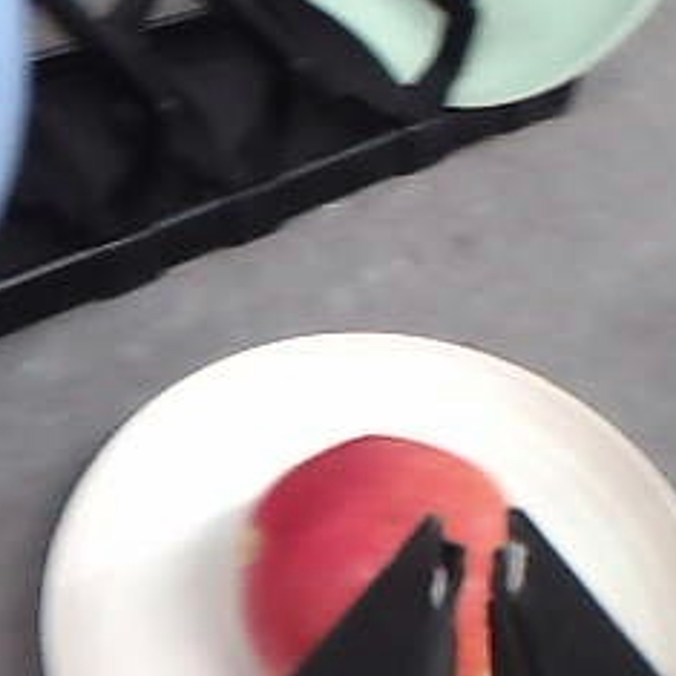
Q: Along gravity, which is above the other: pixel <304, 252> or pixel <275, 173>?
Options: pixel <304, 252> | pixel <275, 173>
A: pixel <275, 173>
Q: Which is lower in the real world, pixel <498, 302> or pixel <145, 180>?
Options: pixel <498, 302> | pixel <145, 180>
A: pixel <498, 302>
